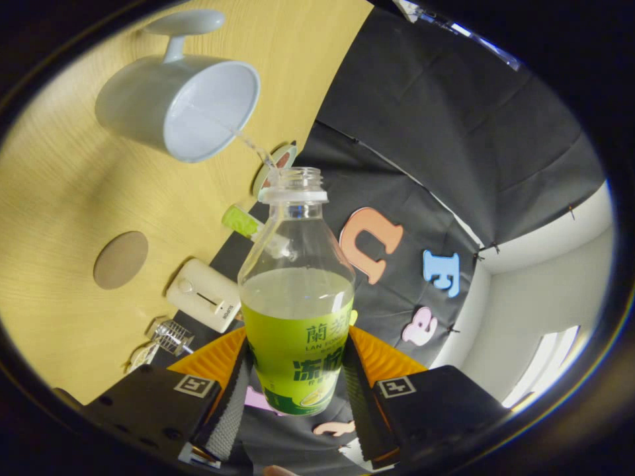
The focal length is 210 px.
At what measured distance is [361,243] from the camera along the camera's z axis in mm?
869

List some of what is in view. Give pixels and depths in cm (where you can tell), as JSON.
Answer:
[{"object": "black cloth wall", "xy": [453, 132], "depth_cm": 65.6}, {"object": "round brown coaster", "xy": [120, 260], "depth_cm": 18.2}, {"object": "white cup", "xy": [182, 106]}, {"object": "dial", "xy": [186, 287], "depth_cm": 39.3}, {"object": "wooden table", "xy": [62, 185]}, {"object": "clear plastic bottle", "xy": [295, 284]}]

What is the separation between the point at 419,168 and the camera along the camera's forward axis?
0.919 m

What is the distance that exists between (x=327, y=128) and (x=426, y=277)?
0.970m

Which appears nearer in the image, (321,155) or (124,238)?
(124,238)

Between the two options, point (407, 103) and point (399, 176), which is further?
point (399, 176)

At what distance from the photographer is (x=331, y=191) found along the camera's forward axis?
0.841 m

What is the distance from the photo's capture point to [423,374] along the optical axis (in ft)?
0.218

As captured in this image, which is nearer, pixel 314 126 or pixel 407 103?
pixel 407 103

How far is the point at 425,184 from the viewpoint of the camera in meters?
0.987

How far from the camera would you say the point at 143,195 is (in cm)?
17.8

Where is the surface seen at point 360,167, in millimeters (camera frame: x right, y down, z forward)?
(194, -358, 889)

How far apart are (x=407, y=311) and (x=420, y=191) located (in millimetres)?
701

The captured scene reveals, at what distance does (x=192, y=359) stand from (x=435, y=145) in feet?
3.496

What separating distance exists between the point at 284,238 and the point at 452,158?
1037 millimetres

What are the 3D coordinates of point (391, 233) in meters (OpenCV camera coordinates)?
(0.337, -0.027, 0.925)

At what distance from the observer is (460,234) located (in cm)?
112.0

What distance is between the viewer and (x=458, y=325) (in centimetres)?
111.5
